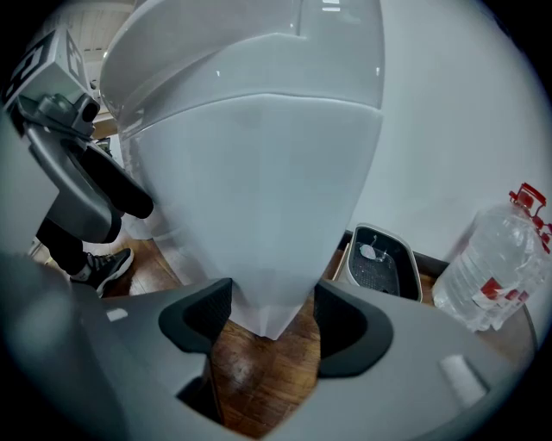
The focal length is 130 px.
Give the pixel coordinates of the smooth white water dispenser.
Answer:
(259,129)

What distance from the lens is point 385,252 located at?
11.97 inches

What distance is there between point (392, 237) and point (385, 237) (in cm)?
2.1

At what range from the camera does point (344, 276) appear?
207mm

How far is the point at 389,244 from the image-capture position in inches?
11.75

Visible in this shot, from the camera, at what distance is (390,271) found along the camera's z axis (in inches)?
10.17

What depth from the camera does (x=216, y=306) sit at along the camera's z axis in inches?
2.48

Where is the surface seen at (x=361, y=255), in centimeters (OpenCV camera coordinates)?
(22.5, 9.9, 29.7)

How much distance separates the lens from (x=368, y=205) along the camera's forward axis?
0.355 m

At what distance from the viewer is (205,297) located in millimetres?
54

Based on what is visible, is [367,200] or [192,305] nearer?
[192,305]

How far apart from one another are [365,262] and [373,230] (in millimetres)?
99

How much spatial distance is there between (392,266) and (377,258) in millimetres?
53

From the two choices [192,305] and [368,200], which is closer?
[192,305]

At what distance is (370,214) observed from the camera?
365 millimetres

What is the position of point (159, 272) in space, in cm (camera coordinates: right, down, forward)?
(-37.7, 17.8, 31.8)

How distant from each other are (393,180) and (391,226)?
0.154 m
